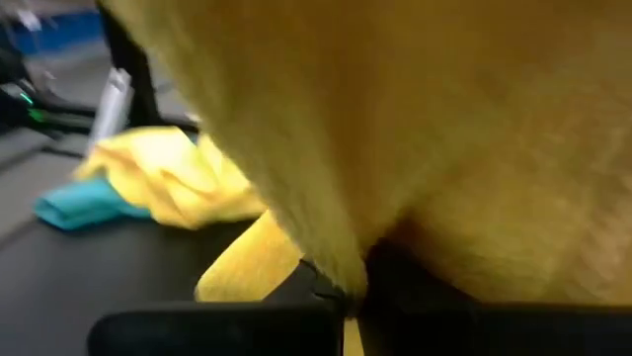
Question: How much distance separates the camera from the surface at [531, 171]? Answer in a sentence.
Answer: Seen from the camera, the surface at [531, 171] lies at a depth of 2.6 inches.

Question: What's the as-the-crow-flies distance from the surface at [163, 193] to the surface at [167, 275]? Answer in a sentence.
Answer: A string stretched from the surface at [163, 193] to the surface at [167, 275] would measure 2.9 inches.

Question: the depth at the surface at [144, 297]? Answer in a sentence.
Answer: By my estimate, the surface at [144, 297] is 10.2 inches from the camera.

